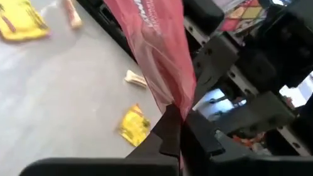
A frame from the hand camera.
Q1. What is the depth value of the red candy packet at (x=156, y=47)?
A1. Depth: 0.099 metres.

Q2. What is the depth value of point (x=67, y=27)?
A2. Depth: 0.374 metres.

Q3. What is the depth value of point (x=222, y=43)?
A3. Depth: 0.166 metres.

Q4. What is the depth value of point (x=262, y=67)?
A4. Depth: 0.170 metres.

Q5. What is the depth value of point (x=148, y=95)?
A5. Depth: 0.504 metres.

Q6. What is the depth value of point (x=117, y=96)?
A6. Depth: 0.404 metres.

